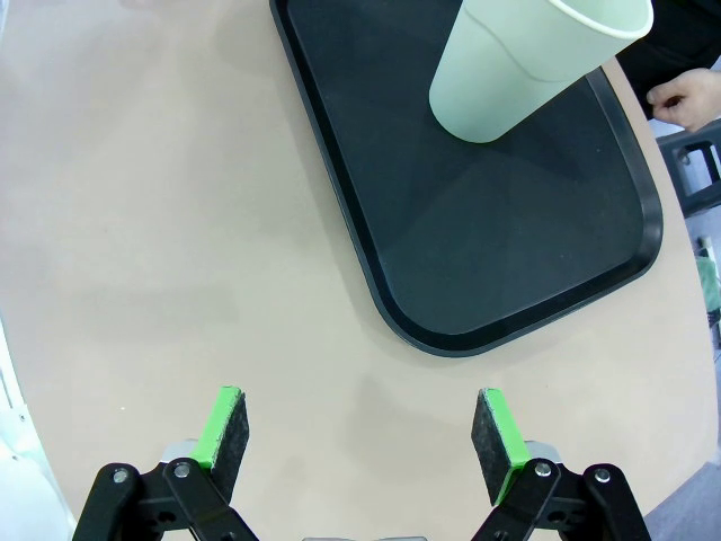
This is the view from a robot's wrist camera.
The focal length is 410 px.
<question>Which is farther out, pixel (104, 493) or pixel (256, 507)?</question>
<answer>pixel (256, 507)</answer>
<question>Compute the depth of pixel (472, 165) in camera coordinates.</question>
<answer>Somewhere near 282 millimetres.</answer>
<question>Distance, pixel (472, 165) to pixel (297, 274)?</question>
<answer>About 147 millimetres.</answer>
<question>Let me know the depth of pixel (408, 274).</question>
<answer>Maybe 271 millimetres.</answer>
